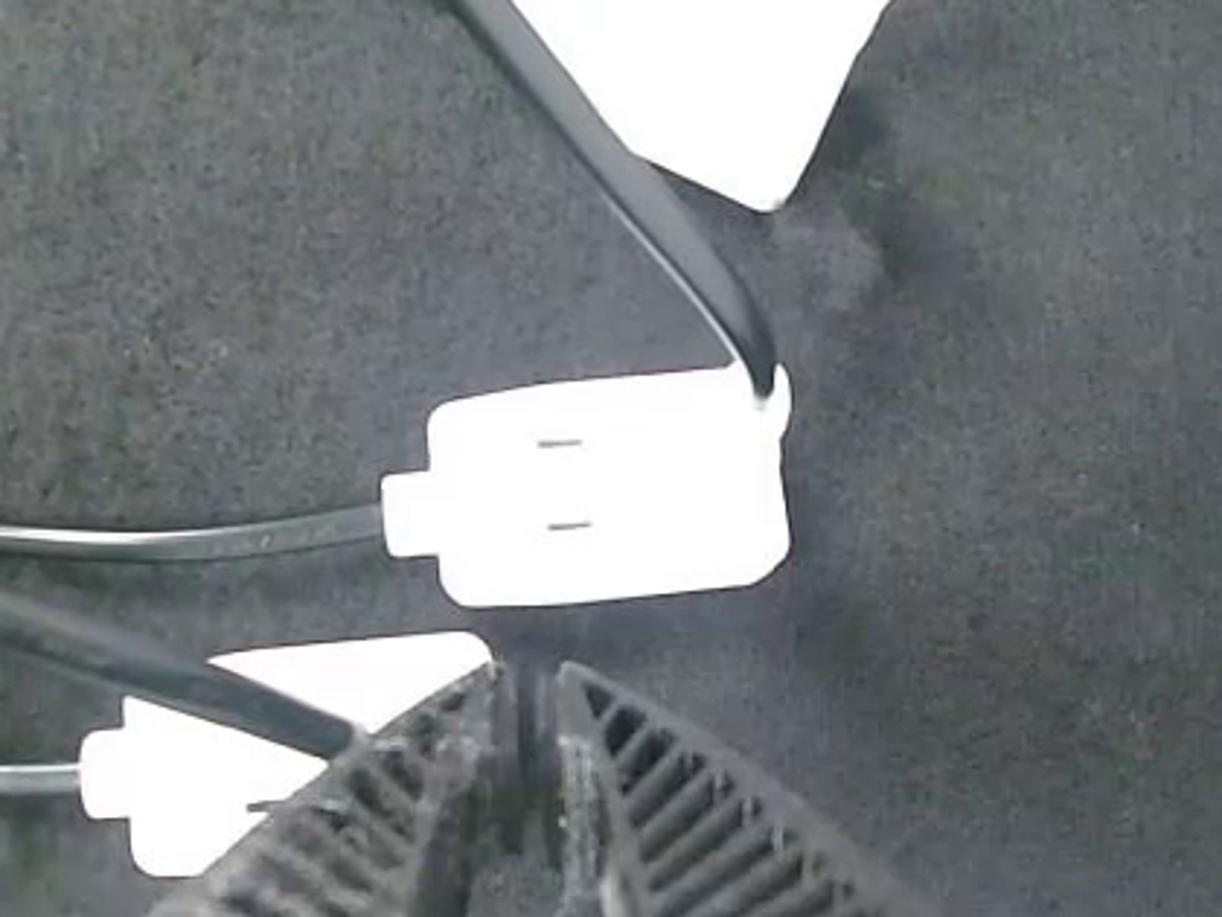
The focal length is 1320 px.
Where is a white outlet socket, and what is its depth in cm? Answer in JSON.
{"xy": [592, 499], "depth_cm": 17.9}
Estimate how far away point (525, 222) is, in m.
0.202
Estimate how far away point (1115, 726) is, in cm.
19.7
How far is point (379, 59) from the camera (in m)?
0.204
